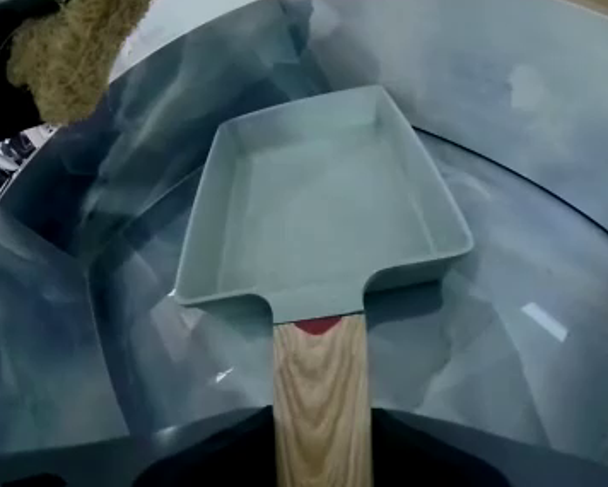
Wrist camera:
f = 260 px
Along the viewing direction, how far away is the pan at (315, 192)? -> 210mm
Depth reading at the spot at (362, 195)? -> 194mm
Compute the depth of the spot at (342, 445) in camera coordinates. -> 72mm
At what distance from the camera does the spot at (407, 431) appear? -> 60mm
